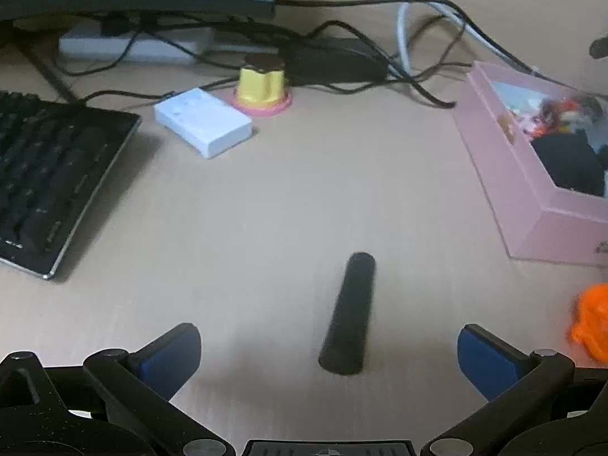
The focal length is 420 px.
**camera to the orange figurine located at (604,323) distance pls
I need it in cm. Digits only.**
22.8

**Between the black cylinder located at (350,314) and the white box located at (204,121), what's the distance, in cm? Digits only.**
19.6

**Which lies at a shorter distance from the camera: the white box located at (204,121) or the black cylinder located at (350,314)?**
black cylinder

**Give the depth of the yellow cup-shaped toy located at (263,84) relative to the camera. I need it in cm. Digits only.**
34.9

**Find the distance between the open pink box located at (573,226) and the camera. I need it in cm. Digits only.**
26.4

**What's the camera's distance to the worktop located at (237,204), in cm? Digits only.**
28.6

